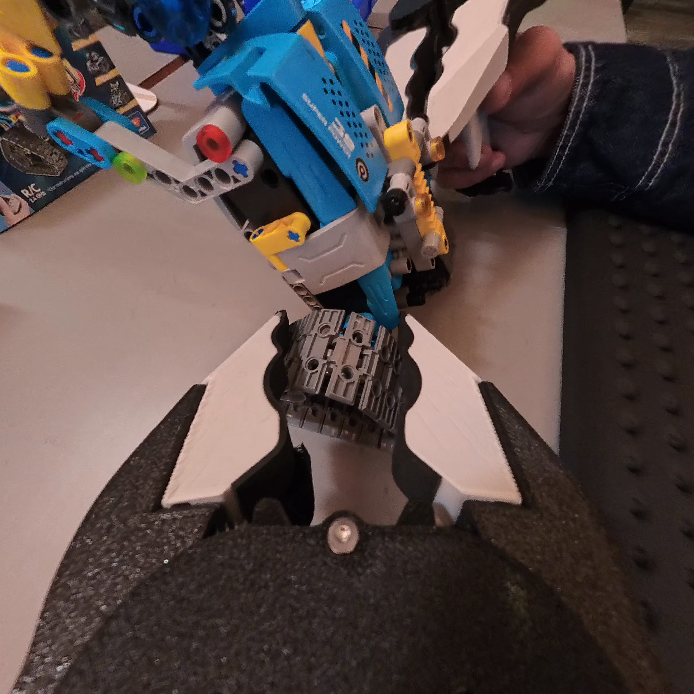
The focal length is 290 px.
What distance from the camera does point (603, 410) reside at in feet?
0.557

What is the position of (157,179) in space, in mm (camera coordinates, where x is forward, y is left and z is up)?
(88, 58, 51)

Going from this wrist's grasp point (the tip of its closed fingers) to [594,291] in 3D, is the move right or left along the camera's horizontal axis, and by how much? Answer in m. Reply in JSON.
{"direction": "right", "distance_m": 0.178}

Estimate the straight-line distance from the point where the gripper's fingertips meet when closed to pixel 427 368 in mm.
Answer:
64

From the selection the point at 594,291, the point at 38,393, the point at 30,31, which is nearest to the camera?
the point at 30,31

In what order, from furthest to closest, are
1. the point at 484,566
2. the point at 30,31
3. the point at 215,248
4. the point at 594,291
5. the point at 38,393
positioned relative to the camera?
the point at 215,248 → the point at 594,291 → the point at 38,393 → the point at 30,31 → the point at 484,566

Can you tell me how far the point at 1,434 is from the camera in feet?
0.578

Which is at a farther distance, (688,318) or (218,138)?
(688,318)

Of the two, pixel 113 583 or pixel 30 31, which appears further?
pixel 30 31

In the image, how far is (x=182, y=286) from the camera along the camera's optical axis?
0.749ft

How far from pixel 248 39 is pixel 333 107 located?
0.096ft

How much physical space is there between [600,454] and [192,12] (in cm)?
23.9

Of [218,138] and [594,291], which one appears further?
[594,291]

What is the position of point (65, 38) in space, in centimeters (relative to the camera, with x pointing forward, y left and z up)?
(24.3, 23.5, 25.7)

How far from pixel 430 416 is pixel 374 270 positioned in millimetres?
60

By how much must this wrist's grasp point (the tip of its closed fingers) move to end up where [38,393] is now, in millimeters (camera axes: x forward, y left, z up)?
(35, 199, -45)

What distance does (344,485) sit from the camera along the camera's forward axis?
167 millimetres

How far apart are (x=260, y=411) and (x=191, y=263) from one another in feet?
0.679

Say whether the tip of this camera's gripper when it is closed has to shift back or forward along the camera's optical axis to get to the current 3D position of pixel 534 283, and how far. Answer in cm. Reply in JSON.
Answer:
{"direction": "forward", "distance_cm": 8.2}

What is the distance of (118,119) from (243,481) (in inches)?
4.30

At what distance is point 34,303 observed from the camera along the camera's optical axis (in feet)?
0.718

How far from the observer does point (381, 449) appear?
0.161m

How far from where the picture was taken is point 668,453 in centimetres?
15.8

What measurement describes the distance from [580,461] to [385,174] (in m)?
0.180

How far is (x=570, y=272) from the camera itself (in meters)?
0.231

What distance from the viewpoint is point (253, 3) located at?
0.306 metres

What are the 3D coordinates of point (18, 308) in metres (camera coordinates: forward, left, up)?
(0.216, 0.244, 0.029)
